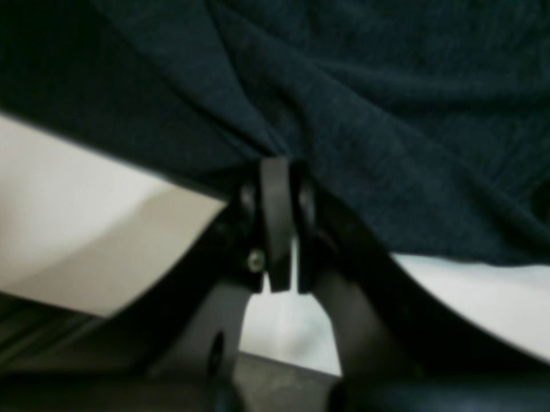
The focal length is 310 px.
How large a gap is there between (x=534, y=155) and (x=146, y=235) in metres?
0.17

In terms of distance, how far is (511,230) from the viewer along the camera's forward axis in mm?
131

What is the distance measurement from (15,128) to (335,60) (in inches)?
5.56

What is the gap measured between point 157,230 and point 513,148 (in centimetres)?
16.1

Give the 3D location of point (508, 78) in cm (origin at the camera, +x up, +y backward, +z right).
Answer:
(5.3, -12.6, 9.7)

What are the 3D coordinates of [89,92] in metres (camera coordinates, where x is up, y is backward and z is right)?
(0.047, -0.134, -0.077)

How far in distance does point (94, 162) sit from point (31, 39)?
5.4 centimetres

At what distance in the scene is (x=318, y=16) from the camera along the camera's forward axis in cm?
12.7

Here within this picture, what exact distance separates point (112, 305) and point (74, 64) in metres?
0.11

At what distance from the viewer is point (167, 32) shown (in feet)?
0.42

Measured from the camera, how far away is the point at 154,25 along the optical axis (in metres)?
0.13

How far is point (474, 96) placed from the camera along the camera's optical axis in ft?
0.41

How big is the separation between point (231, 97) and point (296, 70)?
0.093 ft

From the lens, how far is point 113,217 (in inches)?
5.73

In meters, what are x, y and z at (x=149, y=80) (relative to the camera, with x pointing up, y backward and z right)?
(0.052, -0.133, -0.052)

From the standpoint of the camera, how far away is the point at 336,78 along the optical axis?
0.13 metres

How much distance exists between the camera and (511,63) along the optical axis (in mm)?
126

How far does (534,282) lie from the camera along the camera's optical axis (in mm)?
142
